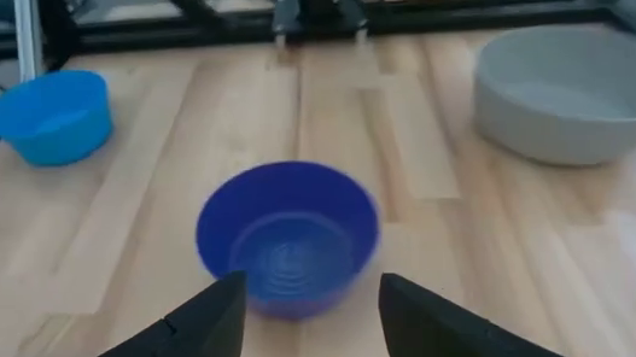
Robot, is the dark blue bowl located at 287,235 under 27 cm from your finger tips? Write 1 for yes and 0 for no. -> 1
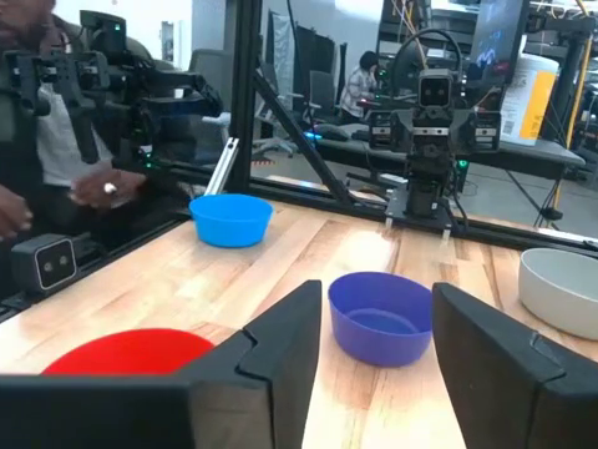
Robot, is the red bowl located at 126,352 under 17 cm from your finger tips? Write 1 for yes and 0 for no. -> 0
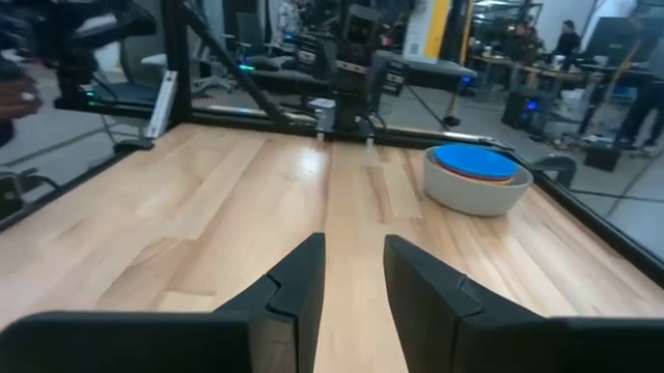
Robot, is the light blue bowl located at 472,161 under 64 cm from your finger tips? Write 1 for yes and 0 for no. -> 1
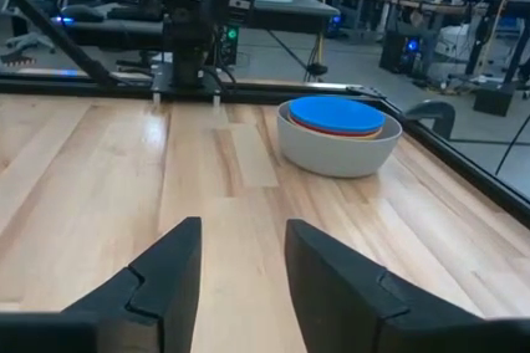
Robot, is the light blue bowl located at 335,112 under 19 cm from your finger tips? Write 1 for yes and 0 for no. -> 0
